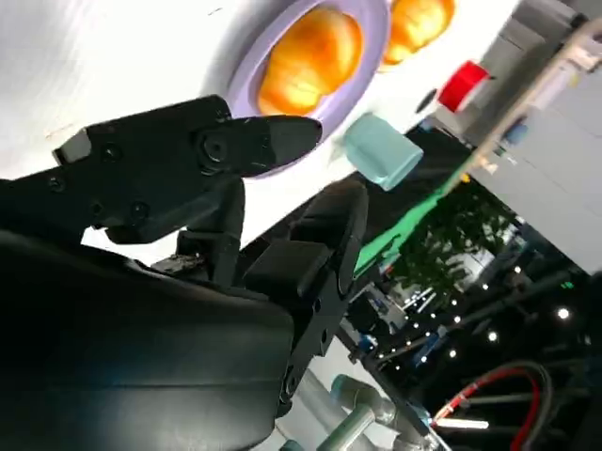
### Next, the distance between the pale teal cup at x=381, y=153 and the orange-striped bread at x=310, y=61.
Looks like 26.1 centimetres.

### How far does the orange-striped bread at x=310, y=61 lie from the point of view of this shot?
That's 27.1 centimetres.

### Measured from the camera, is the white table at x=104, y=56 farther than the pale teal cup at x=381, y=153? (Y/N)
N

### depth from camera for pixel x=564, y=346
Estimated at 419.0 centimetres.

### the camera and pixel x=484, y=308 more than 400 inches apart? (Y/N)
N

